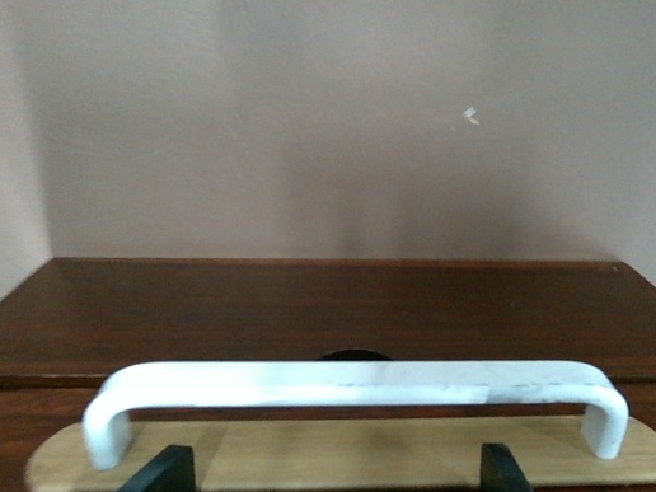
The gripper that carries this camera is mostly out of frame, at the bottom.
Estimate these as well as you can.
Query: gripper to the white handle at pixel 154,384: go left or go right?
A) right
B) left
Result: B) left
